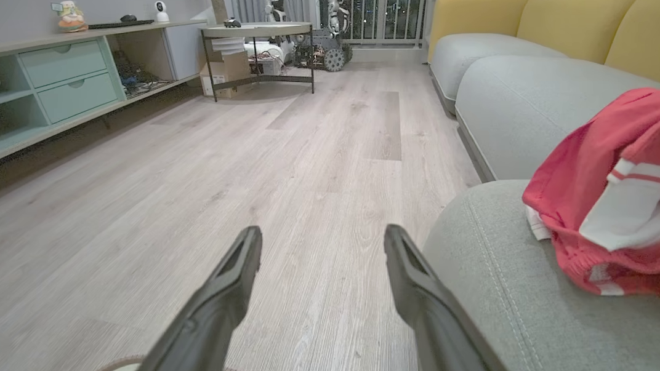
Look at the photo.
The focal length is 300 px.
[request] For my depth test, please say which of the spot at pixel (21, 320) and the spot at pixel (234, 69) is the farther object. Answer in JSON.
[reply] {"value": "spot at pixel (234, 69)"}
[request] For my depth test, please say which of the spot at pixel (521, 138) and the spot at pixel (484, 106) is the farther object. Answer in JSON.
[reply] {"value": "spot at pixel (484, 106)"}
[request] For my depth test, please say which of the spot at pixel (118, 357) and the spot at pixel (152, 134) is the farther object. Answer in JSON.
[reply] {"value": "spot at pixel (152, 134)"}
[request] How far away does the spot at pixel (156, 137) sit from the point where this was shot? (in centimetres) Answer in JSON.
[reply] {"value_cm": 168.1}
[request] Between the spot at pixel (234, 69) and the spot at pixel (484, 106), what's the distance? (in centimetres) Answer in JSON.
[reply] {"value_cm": 183.3}
